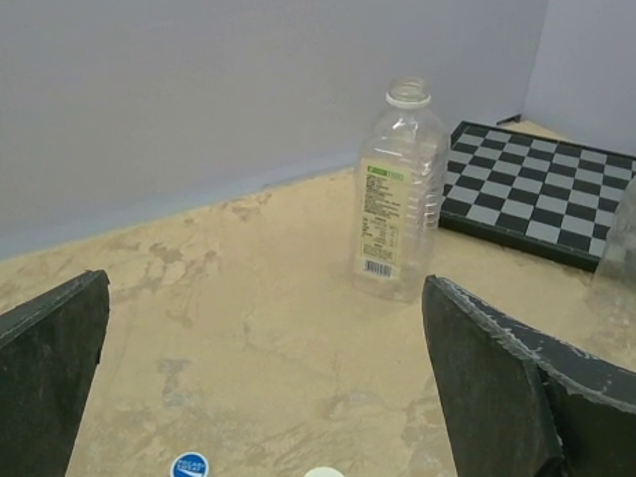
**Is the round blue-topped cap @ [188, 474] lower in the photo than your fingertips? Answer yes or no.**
Yes.

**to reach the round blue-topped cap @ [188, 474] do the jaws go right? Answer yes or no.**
no

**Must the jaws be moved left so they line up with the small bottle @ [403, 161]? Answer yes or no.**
no

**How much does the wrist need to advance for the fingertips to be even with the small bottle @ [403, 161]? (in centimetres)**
27 cm in the pointing direction.

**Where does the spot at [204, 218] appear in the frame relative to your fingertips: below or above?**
In the frame, the spot at [204, 218] is above the fingertips.

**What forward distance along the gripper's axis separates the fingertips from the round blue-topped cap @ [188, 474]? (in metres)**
Around 0.03 m to go.

